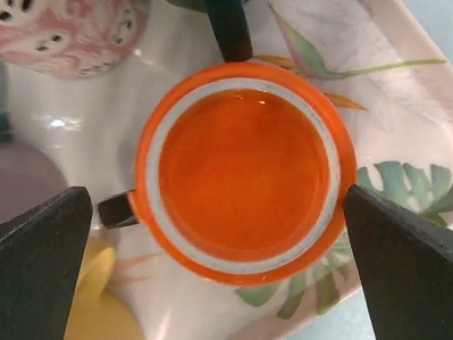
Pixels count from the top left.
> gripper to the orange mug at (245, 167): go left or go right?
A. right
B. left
A
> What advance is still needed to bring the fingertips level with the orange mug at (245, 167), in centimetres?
1.6 cm
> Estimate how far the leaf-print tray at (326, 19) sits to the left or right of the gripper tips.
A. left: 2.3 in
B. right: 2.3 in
B
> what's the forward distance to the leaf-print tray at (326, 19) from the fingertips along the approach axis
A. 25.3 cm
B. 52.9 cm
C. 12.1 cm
C
